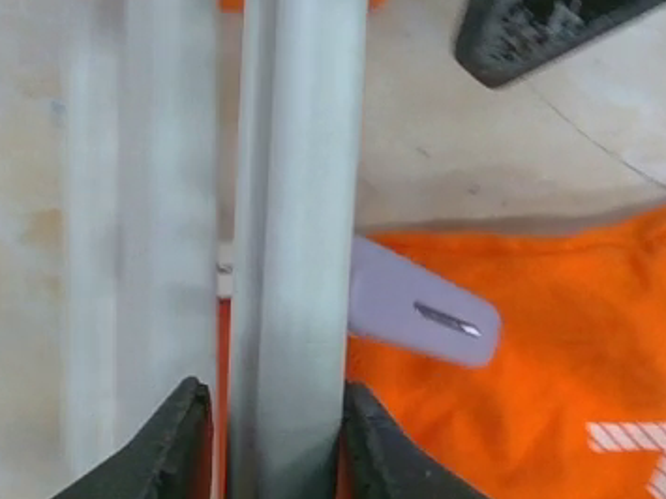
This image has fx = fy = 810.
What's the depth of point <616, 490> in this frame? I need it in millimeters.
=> Around 217mm.
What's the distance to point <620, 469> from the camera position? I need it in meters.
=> Looks like 0.216m.
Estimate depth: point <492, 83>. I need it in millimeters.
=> Maybe 120mm.
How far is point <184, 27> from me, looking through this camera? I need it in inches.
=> Somewhere near 6.3in.
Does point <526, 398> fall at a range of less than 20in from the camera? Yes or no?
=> yes
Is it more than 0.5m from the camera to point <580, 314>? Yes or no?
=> no
